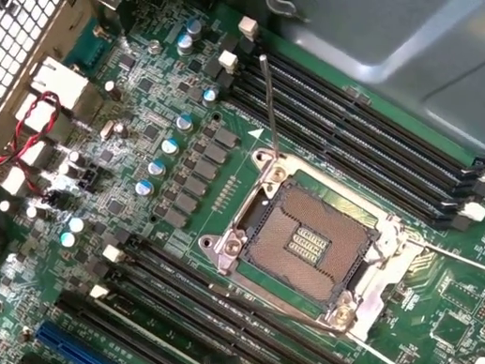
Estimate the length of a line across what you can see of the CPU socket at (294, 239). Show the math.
Actual span ≈ 8.6 cm
Endpoints: (241, 207), (382, 291)
Span in the image = √((382 - 241)² + (291 - 207)²) = 164 px
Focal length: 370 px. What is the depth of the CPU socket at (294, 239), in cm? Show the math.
Depth = focal length × actual span / span in the image = 370 × 8.6 / 164 = 19.4 cm
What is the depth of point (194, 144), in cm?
20.4
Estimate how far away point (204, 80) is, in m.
0.205
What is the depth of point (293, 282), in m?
0.202
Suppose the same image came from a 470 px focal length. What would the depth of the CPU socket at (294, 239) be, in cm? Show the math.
Depth = focal length × actual span / span in the image = 470 × 8.6 / 164 = 24.6 cm
